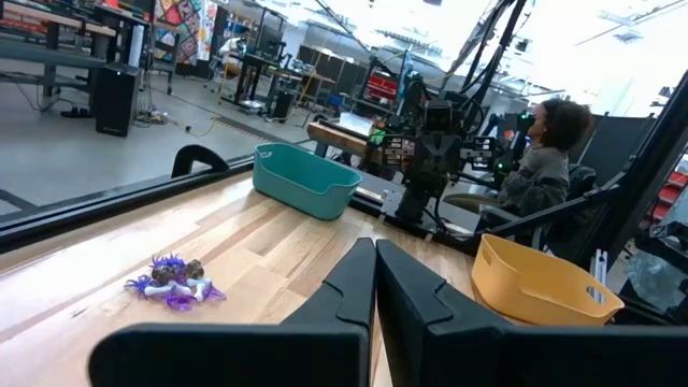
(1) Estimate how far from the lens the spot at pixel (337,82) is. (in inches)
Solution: Its depth is about 197.9 in.
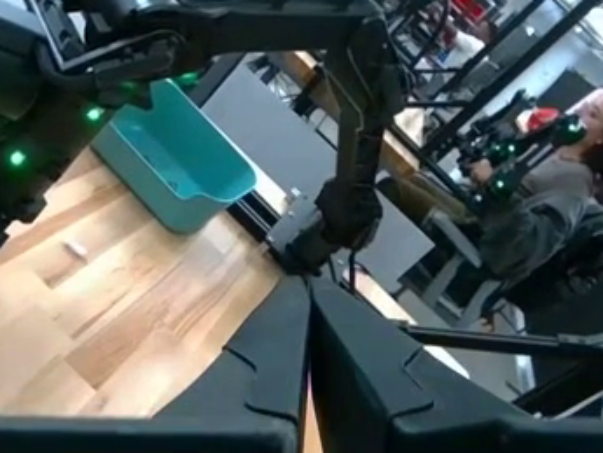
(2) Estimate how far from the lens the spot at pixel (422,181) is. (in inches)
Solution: Its depth is about 76.3 in.
